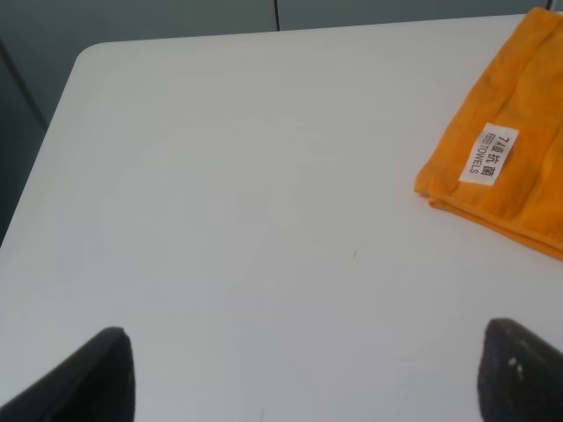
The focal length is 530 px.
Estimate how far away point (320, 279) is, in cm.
44.2
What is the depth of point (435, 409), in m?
0.369
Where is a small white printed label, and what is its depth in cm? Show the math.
Pixel: (490, 156)
Edges: (472, 148), (503, 163)
Apparent size = √((503 − 472)² + (163 − 148)²) = 34 px
Real size ≈ 3.1 cm
Distance = focal length × real size ÷ apparent size = 530 × 3.1 ÷ 34 = 48.3 cm
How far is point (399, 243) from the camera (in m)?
0.459
